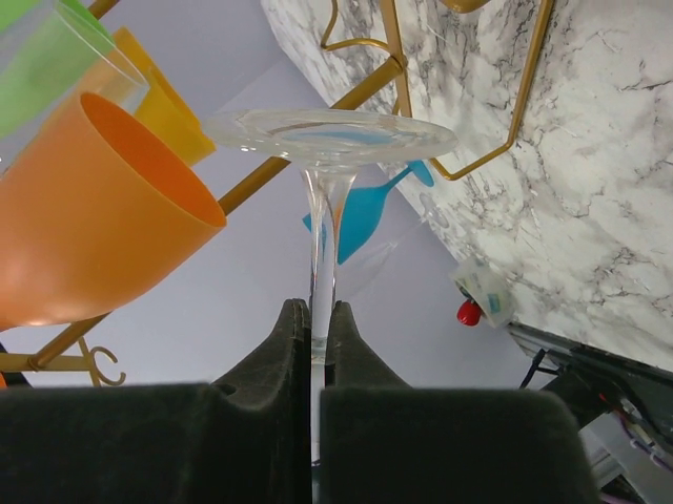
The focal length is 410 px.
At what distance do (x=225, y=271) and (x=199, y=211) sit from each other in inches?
27.17

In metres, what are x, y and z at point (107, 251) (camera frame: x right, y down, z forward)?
(-0.093, -0.001, 0.164)

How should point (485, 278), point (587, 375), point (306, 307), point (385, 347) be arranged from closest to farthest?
point (306, 307)
point (587, 375)
point (485, 278)
point (385, 347)

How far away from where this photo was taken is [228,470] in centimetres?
4.2

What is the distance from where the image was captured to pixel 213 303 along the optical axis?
0.886 meters

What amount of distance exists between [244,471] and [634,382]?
462 mm

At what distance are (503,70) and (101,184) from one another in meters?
0.219

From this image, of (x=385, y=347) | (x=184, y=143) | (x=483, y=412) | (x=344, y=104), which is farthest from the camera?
(x=385, y=347)

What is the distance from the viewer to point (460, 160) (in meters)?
0.400

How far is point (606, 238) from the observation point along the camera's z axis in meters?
0.266

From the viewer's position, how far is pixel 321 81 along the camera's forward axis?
726 millimetres

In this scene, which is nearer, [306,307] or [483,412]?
[483,412]

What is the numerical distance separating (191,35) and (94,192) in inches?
26.15

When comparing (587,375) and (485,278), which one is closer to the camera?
(587,375)

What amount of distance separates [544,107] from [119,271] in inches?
9.18

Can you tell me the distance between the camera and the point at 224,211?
0.787ft

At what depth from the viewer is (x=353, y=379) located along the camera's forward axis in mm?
77

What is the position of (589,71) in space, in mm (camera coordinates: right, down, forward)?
(112, -82, 183)

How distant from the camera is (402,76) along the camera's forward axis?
243 mm

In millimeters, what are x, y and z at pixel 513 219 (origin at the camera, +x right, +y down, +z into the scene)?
(164, -33, 386)

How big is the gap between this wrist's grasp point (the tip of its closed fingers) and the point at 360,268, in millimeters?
655

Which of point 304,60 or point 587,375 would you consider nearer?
point 587,375

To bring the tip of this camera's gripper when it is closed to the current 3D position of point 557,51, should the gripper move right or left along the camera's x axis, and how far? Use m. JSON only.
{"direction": "right", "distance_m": 0.108}

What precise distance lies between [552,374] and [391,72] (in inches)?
21.09

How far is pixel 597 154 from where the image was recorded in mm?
217

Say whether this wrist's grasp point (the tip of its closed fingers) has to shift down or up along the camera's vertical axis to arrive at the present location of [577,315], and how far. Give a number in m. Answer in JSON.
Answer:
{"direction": "down", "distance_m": 0.042}

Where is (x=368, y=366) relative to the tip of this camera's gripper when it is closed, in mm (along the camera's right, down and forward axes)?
(12, 3, -66)
